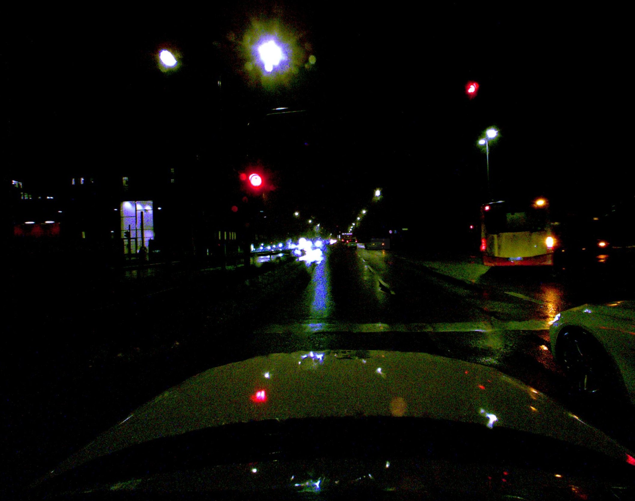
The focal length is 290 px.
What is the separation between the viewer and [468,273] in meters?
12.2

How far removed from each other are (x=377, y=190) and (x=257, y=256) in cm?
3903

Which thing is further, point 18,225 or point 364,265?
point 364,265

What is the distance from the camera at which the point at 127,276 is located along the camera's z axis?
11253 mm

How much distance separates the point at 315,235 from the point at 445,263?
89.0ft

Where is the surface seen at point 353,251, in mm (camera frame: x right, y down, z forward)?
(6002, 208, 46578)

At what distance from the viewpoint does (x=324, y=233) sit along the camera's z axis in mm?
42341

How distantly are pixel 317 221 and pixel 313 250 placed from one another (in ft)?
28.5

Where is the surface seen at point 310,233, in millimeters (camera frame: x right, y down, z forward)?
(-913, -2444, 42429)

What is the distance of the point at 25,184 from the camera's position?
304 cm

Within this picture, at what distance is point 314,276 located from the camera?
41.7 feet

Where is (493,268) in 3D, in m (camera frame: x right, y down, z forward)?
(8.52, 0.89, 13.42)

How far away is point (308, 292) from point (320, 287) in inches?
39.9

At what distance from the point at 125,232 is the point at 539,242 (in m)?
31.8

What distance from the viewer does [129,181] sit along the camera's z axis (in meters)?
44.8

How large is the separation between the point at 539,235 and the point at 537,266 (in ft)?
3.83

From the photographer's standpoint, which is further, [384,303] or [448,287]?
[448,287]

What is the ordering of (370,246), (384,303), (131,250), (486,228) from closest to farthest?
(384,303) → (486,228) → (131,250) → (370,246)

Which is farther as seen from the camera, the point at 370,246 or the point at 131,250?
the point at 370,246

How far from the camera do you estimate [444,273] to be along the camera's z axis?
12.5 meters

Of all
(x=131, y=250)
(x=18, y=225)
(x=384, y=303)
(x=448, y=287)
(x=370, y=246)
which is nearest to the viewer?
(x=18, y=225)

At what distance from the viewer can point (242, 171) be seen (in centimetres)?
915

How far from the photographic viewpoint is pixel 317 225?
139 feet
